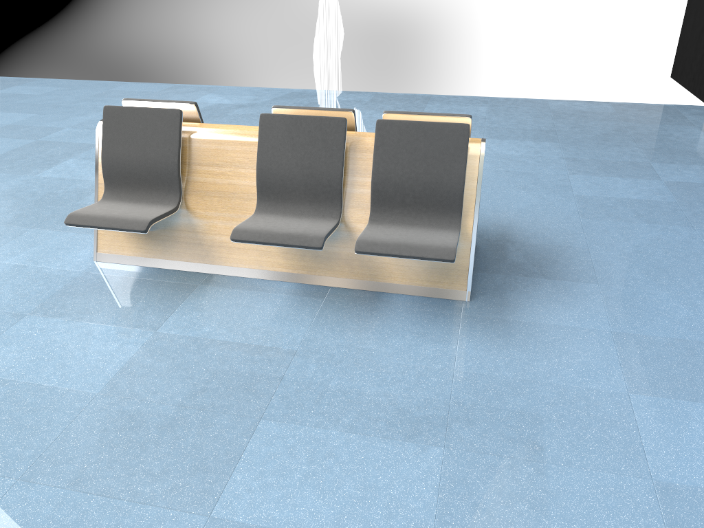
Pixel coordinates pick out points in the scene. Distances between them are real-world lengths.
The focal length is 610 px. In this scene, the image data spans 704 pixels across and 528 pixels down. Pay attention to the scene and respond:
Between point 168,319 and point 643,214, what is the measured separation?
11.0ft

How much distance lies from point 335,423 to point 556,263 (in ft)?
6.27

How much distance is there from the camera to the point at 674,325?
3.07m

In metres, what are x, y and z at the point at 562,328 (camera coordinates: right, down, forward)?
(1.06, 0.32, 3.05)

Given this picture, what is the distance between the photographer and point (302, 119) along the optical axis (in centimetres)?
331

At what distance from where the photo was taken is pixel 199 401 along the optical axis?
2.56 metres

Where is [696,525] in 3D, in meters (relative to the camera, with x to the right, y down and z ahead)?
(1.13, 0.86, 2.00)

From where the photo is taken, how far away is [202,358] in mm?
2838

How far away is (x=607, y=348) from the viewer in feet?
9.49

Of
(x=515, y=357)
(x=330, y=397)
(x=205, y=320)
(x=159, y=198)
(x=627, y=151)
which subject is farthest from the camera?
(x=627, y=151)

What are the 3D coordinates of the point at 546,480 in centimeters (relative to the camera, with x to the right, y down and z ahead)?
(69, 77, 218)

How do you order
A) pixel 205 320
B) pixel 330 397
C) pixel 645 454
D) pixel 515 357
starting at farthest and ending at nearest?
1. pixel 205 320
2. pixel 515 357
3. pixel 330 397
4. pixel 645 454

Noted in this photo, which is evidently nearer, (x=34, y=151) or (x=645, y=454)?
(x=645, y=454)

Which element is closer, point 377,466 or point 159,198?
point 377,466

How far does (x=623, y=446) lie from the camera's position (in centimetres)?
232

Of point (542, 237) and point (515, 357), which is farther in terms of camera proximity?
point (542, 237)

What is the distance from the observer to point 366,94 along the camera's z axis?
812cm

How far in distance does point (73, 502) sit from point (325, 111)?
90.9 inches

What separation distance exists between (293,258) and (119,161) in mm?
1174

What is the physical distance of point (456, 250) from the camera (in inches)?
117

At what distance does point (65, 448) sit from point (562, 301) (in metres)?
2.48

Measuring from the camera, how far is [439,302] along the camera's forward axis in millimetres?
3280

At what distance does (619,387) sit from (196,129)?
2.60 metres
